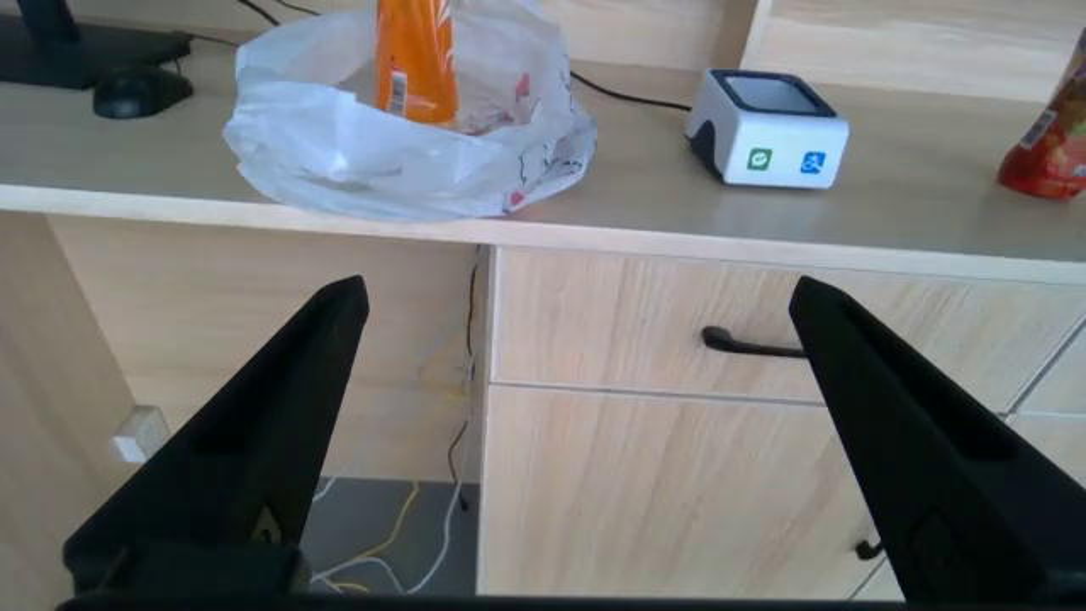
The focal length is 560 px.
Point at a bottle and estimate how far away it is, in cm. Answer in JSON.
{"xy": [416, 77], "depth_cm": 43.8}
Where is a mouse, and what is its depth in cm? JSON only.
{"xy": [138, 90], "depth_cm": 46.5}
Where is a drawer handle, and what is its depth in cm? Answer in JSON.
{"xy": [718, 338], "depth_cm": 42.5}
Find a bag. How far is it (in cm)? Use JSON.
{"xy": [333, 155], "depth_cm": 27.1}
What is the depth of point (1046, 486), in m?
0.07
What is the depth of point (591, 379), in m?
0.46
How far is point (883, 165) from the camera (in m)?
0.53
